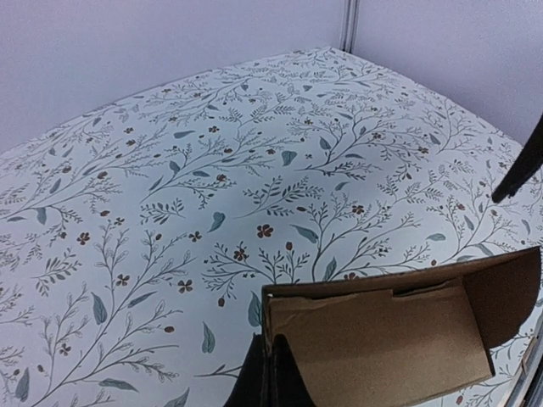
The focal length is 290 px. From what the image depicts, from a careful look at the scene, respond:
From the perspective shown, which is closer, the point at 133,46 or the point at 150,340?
the point at 150,340

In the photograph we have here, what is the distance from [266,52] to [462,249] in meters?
0.601

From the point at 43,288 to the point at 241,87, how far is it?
1.493 feet

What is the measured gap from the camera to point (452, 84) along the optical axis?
1.824 feet

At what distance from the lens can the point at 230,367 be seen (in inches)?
7.48

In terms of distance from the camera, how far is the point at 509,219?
11.51 inches

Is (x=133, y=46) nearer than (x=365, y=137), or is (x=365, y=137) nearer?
(x=365, y=137)

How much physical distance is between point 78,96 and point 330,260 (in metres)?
0.518

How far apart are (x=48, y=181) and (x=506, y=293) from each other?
1.610 feet

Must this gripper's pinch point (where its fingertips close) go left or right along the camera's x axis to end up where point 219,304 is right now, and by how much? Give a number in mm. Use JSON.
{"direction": "left", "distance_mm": 42}

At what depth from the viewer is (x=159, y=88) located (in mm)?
525

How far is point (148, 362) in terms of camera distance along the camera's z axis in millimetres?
187

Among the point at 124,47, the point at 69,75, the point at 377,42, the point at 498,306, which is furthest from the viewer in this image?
the point at 377,42

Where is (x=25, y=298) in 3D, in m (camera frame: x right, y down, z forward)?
(-0.248, 0.102, 0.210)

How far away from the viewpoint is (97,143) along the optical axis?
1.285 feet

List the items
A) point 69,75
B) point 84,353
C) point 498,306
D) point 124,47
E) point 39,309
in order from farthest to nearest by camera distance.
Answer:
point 124,47 > point 69,75 > point 39,309 > point 84,353 > point 498,306

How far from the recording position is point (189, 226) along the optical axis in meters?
0.284

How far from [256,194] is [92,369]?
9.40 inches

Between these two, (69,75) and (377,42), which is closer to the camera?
(69,75)

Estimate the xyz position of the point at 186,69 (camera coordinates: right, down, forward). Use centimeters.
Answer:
(-17.6, -27.3, 55.4)

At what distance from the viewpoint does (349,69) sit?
610 mm

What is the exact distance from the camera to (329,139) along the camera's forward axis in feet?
1.296

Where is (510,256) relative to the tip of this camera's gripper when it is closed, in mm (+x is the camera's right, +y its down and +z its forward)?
(103, -28, 0)

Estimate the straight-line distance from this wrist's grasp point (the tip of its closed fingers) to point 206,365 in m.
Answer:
0.130

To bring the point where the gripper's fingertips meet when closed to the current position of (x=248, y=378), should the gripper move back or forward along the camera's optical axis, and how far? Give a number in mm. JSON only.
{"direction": "back", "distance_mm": 26}

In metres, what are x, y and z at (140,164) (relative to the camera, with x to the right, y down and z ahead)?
(-0.170, -0.046, 0.355)

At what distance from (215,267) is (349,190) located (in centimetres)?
17.4
